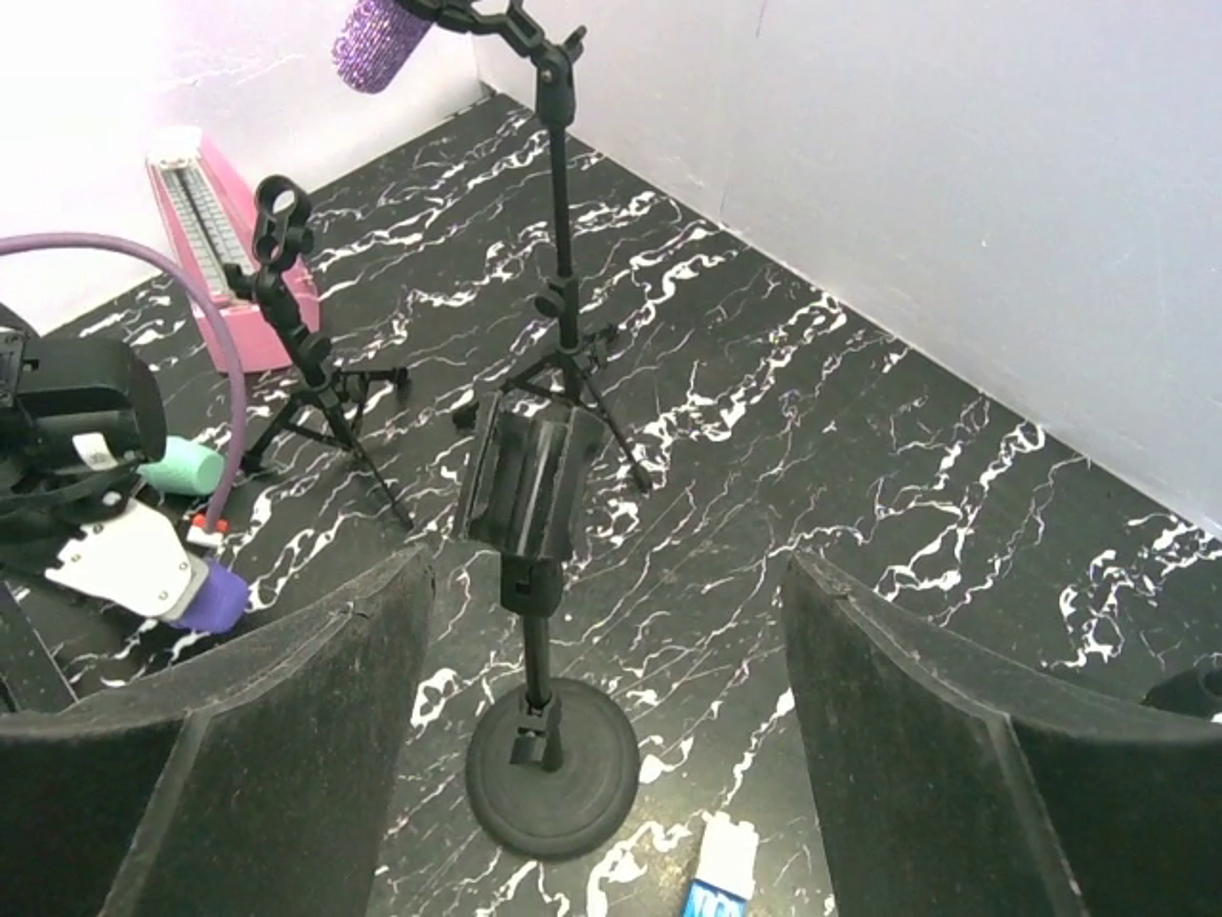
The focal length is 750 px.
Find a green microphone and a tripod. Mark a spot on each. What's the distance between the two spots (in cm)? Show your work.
Green microphone: at (188, 472), depth ≈ 58.2 cm
Tripod: at (281, 234), depth ≈ 46.2 cm
Offset across the image ≈ 19.6 cm
Depth offset = 58.2 - 46.2 = 12.0 cm
Straight-line distance = sqrt(offset across the image^2 + depth offset^2) = sqrt(19.6^2 + 12.0^2) = 23.0 cm
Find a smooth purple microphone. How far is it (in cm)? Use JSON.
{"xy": [379, 37], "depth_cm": 40.9}
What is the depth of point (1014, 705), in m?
0.07
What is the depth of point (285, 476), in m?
0.62
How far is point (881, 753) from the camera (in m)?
0.09
